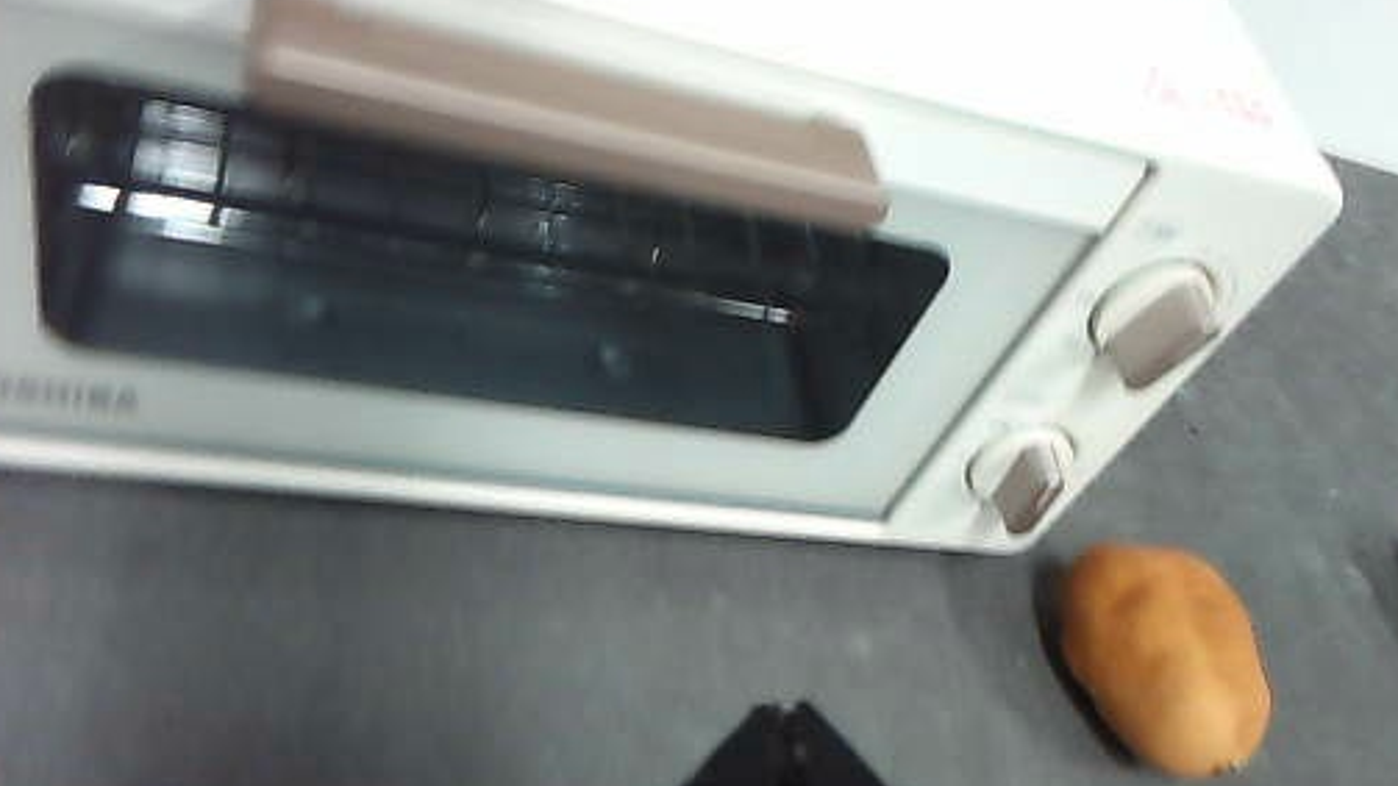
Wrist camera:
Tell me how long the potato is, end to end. 9.1 centimetres
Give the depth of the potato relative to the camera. 44.9 centimetres
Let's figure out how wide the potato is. 6.4 centimetres
